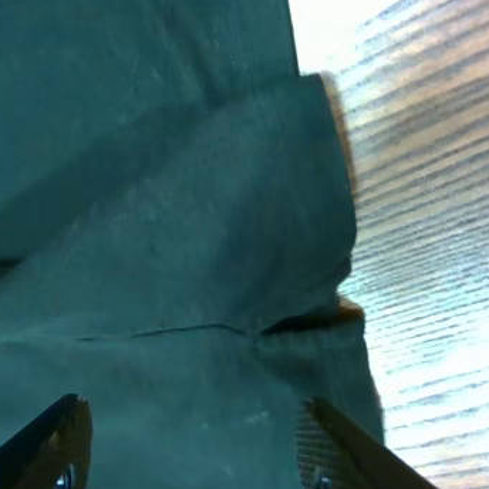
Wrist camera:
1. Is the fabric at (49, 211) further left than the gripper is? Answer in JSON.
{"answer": true}
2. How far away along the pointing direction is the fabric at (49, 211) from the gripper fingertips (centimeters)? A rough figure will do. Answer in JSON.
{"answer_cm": 12}
